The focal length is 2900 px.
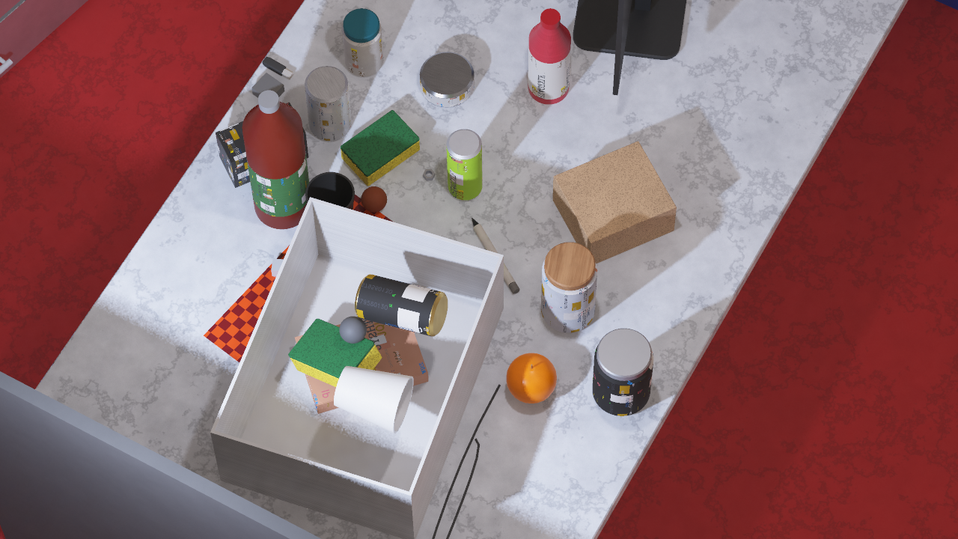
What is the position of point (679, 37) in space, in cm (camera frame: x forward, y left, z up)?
(456.5, -31.5, 36.5)

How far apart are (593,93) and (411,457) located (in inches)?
26.78

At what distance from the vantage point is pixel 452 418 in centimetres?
418.5

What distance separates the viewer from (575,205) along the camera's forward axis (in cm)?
435.1

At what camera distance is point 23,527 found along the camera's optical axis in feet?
14.42

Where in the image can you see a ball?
[373,199]

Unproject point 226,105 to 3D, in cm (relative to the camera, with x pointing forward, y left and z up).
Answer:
(524.4, 45.7, 29.7)

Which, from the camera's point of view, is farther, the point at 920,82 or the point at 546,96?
the point at 920,82

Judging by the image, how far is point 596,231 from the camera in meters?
4.33

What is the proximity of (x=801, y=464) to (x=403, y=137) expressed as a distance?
961 millimetres

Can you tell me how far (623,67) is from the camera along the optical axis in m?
4.55

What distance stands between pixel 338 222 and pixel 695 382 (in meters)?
0.94

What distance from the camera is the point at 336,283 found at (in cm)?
437.4

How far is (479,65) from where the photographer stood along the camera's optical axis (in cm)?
455.6

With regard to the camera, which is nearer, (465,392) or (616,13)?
(465,392)

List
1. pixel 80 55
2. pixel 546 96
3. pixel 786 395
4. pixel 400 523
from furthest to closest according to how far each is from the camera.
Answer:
1. pixel 80 55
2. pixel 786 395
3. pixel 546 96
4. pixel 400 523

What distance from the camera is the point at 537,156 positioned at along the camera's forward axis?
4.48 m

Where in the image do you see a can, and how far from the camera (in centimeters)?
(328, 103), 439.0 centimeters

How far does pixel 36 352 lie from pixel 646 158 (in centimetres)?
123.6
